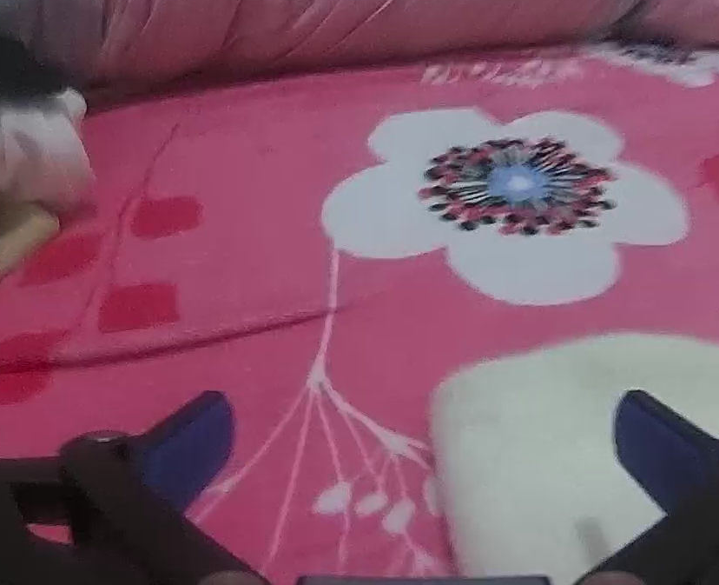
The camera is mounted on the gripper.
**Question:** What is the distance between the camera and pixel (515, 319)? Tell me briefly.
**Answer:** It's 31.6 centimetres away.

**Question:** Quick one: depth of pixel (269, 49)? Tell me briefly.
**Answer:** Its depth is about 52.0 centimetres.

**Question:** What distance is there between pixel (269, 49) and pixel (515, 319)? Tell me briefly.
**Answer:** Best guess: 33.6 centimetres.

